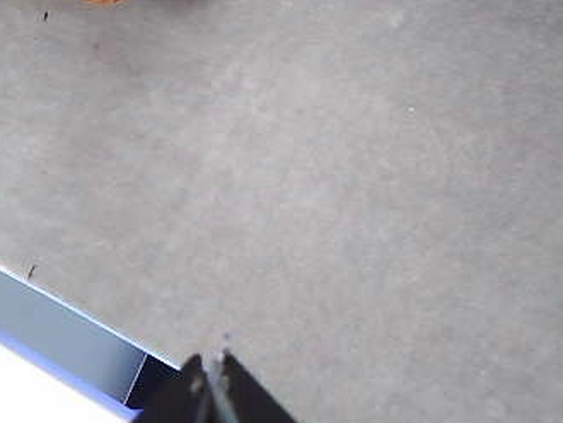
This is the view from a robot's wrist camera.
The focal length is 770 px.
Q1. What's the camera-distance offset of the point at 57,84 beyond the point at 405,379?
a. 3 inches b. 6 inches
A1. a

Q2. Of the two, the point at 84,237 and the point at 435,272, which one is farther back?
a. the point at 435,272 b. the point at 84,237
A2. b

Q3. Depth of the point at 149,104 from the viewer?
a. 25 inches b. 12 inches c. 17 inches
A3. c

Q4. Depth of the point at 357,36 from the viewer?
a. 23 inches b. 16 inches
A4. b

